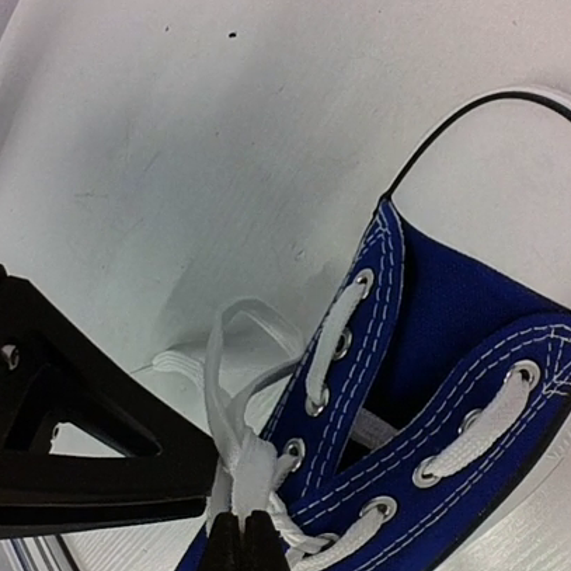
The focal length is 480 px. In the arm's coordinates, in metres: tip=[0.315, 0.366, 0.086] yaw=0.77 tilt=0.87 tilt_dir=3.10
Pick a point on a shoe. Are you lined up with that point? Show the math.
Shoe: at (466, 350)
Where the gripper would land if lowered vertically: (317, 496)
Gap right in the image ≈ 0.034 m
Gap up in the image ≈ 0.037 m
Image right, in the arm's axes = (cos(yaw), sin(yaw)) = (cos(0.77), sin(0.77)) = (0.718, 0.696)
Image up, in the arm's axes = (-sin(yaw), cos(yaw)) = (-0.696, 0.718)
Move = gap right × image right + gap up × image up = 0.034 × (0.718, 0.696) + 0.037 × (-0.696, 0.718) = (-0.001, 0.050) m
Goal = tip + move = (0.315, 0.366) + (-0.001, 0.050) = (0.314, 0.416) m
Distance to move = √((-0.001)² + 0.050²) = 0.050 m
Lined up (within 0.02 m)? 0.050 ≥ 0.02, so no
